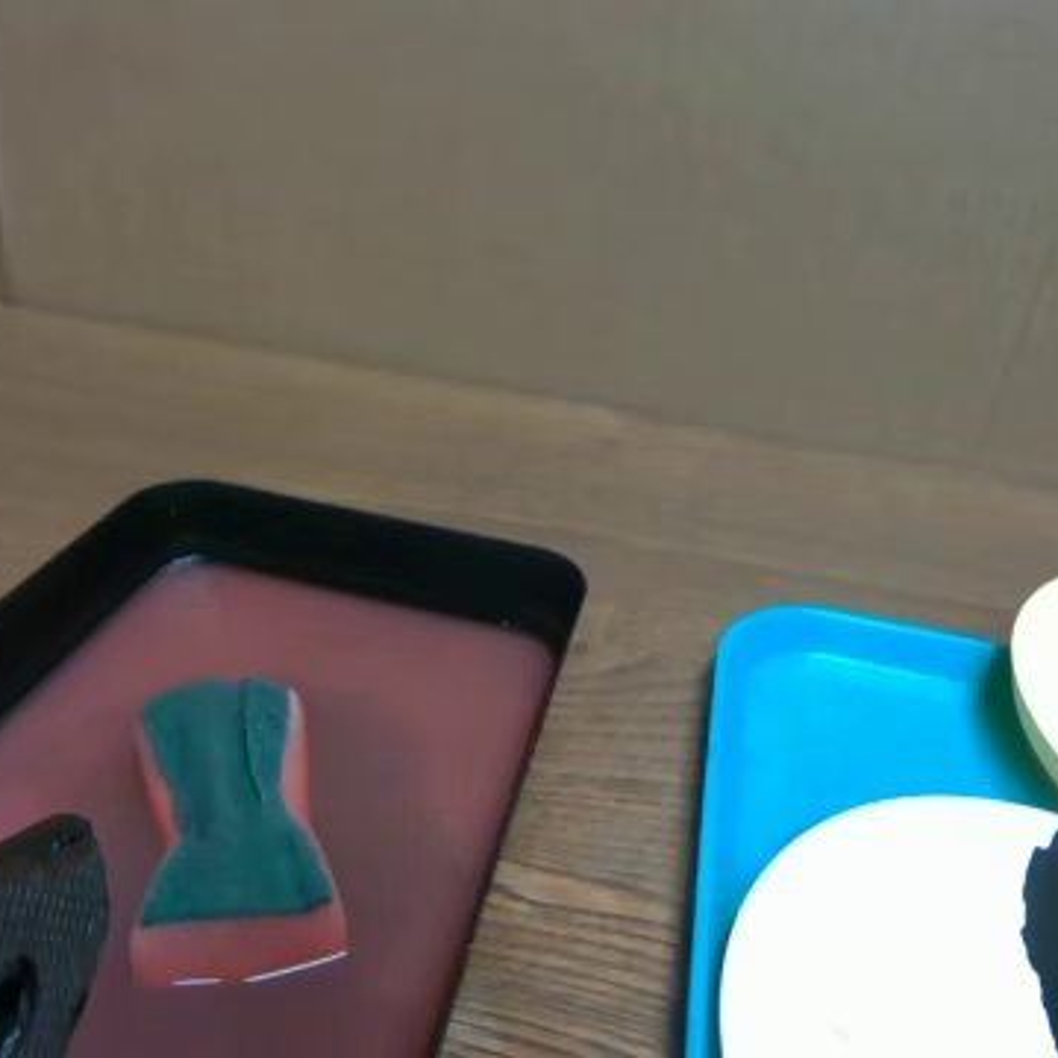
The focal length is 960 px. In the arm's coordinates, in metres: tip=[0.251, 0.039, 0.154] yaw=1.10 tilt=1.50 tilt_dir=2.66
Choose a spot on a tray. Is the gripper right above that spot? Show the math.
Tray: at (821, 721)
Spot straight below the gripper: below the image
Error right in the image ≈ 0.121 m
Error up in the image ≈ 0.220 m
Image right, in the arm's axes = (cos(yaw), sin(yaw)) = (cos(1.10), sin(1.10)) = (0.454, 0.891)
Image up, in the arm's axes = (-sin(yaw), cos(yaw)) = (-0.891, 0.454)
Move = error right · image right + error up · image up = 0.121 · (0.454, 0.891) + 0.220 · (-0.891, 0.454) = (-0.141, 0.208) m
Target = tip + move = (0.251, 0.039) + (-0.141, 0.208) = (0.110, 0.247) m
Length of the move = √((-0.141)² + 0.208²) = 0.251 m
Lined up (within 0.02 m)? 0.251 ≥ 0.02, so no
